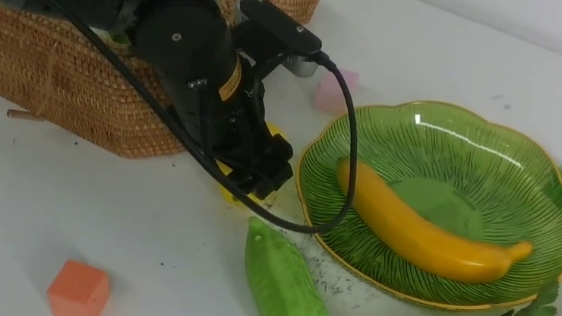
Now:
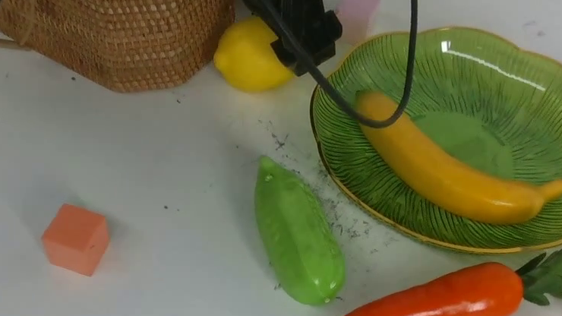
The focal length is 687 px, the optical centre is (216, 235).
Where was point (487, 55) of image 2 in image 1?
[458, 127]
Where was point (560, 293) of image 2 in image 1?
out of view
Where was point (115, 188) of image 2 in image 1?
[114, 246]
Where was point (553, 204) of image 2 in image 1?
[520, 265]
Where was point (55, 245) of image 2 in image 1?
[58, 299]
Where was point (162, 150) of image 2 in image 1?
[158, 210]
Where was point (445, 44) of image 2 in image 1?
[418, 117]
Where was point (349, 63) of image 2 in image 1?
[331, 132]
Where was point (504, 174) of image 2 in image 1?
[475, 236]
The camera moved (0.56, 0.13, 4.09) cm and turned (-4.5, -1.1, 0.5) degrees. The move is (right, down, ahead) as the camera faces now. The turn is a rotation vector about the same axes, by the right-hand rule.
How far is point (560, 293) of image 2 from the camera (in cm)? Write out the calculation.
Match in image 1: out of view, so can't triangulate
Estimated depth ≈ 51.0 cm
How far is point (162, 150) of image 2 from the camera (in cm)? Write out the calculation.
Match in image 1: (158, 210)
Lens distortion: small
Without the rotation = (158, 210) rotated by (4.5, 1.1, -0.5) degrees = (171, 156)
Disparity in x = 171 − 162 = 9 px, too small to triangulate
Estimated depth ≈ 60.3 cm
